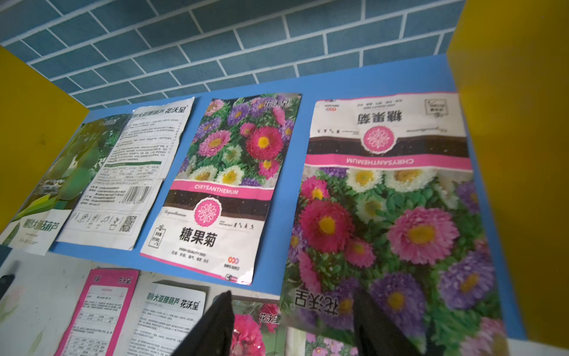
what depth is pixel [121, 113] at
Around 0.291 metres.
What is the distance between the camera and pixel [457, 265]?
Around 0.111 metres.
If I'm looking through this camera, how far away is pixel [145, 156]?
Around 0.230 metres.
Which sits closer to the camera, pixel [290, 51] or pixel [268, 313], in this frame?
Pixel [268, 313].
